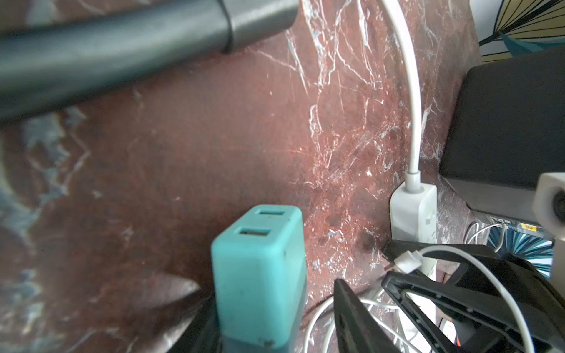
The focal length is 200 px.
Which way should you move, and how far in each direction, so you point directly at the teal two-port USB charger block at (260, 275)?
1cm left and 3cm up in the end effector's frame.
Depth estimate for the teal two-port USB charger block at (260, 275), please.
I'd say 6cm.
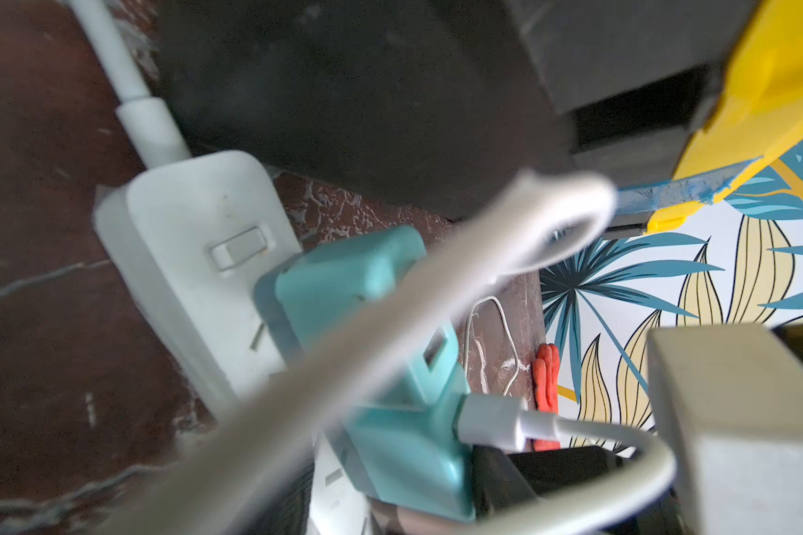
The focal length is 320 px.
Which way should you move, and how far in each direction, so you point directly at the strip at (203, 250)?
5cm left and 5cm up in the end effector's frame.
Depth estimate for the strip at (203, 250), please.
I'd say 8cm.
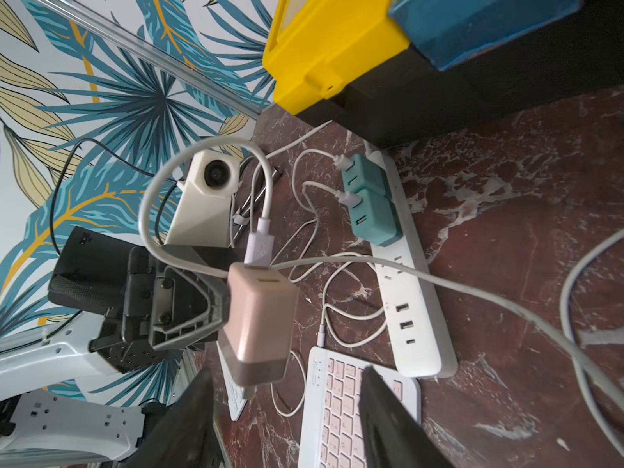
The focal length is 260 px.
Depth estimate for the pink charger at (260, 320), please.
I'd say 12cm.
